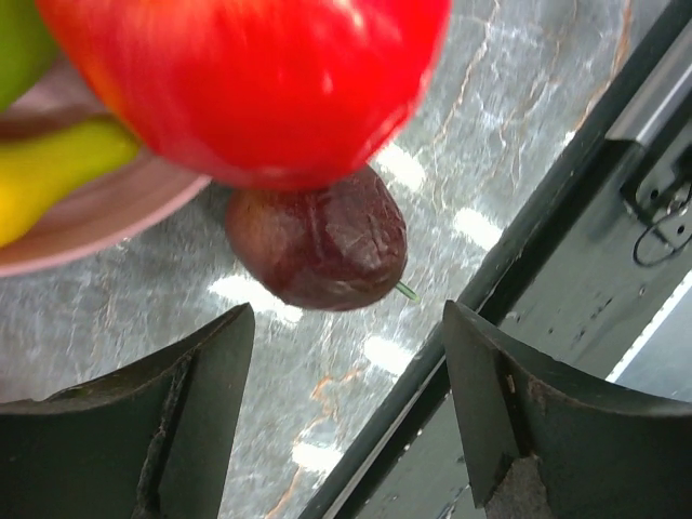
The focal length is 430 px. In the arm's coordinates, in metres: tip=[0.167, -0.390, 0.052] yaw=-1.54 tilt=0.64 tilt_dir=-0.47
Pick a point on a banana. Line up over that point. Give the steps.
Banana: pixel (47, 167)
Where the gripper would land: (347, 314)
Offset right in the picture ≈ -0.082 m
Offset up in the picture ≈ 0.054 m
Picture right, in the arm's axes = (cos(yaw), sin(yaw)) = (cos(-1.54), sin(-1.54)) = (0.031, -1.000)
Picture up, in the arm's axes = (-sin(yaw), cos(yaw)) = (1.000, 0.031)
Move = offset right × picture right + offset up × picture up = -0.082 × (0.031, -1.000) + 0.054 × (1.000, 0.031) = (0.051, 0.084) m
Goal = tip + move = (0.167, -0.390) + (0.051, 0.084) = (0.218, -0.306) m
Length of the move = √(0.051² + 0.084²) = 0.098 m
Lined up before moving (within 0.02 m)? 0.098 ≥ 0.02, so no
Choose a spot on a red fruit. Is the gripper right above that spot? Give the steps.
Red fruit: pixel (325, 249)
Where the gripper would land: (347, 314)
Offset right in the picture ≈ -0.009 m
Offset up in the picture ≈ 0.027 m
Picture right, in the arm's axes = (cos(yaw), sin(yaw)) = (cos(-1.54), sin(-1.54)) = (0.031, -1.000)
Picture up, in the arm's axes = (-sin(yaw), cos(yaw)) = (1.000, 0.031)
Move = offset right × picture right + offset up × picture up = -0.009 × (0.031, -1.000) + 0.027 × (1.000, 0.031) = (0.027, 0.010) m
Goal = tip + move = (0.167, -0.390) + (0.027, 0.010) = (0.194, -0.380) m
Length of the move = √(0.027² + 0.010²) = 0.029 m
Lined up (within 0.02 m)? 0.029 ≥ 0.02, so no
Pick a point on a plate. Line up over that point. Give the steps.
Plate: pixel (116, 205)
Where the gripper would land: (347, 314)
Offset right in the picture ≈ -0.069 m
Offset up in the picture ≈ 0.040 m
Picture right, in the arm's axes = (cos(yaw), sin(yaw)) = (cos(-1.54), sin(-1.54)) = (0.031, -1.000)
Picture up, in the arm's axes = (-sin(yaw), cos(yaw)) = (1.000, 0.031)
Move = offset right × picture right + offset up × picture up = -0.069 × (0.031, -1.000) + 0.040 × (1.000, 0.031) = (0.038, 0.070) m
Goal = tip + move = (0.167, -0.390) + (0.038, 0.070) = (0.205, -0.320) m
Length of the move = √(0.038² + 0.070²) = 0.080 m
Lined up before moving (within 0.02 m)? 0.080 ≥ 0.02, so no
